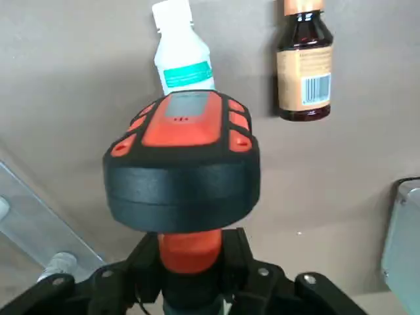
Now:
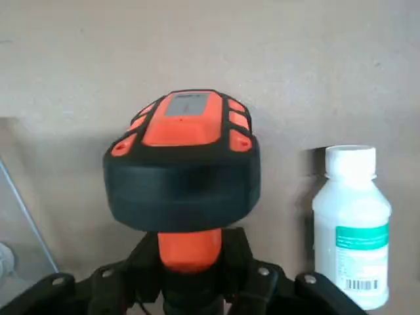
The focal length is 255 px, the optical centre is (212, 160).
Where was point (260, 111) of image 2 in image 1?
out of view
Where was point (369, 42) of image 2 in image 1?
out of view
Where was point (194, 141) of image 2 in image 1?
moved
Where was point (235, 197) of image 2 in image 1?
on the gripper
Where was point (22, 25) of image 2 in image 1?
out of view
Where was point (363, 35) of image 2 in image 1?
out of view
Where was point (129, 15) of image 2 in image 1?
out of view
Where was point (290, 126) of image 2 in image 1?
out of view
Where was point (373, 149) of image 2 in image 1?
out of view
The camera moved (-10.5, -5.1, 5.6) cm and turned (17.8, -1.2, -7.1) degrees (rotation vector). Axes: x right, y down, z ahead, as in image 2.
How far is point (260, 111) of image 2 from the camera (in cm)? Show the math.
Same point in image 1: out of view, so can't triangulate
Depth ≈ 18.2 cm
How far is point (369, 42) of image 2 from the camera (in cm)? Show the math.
Same point in image 1: out of view, so can't triangulate
Depth ≈ 17.2 cm
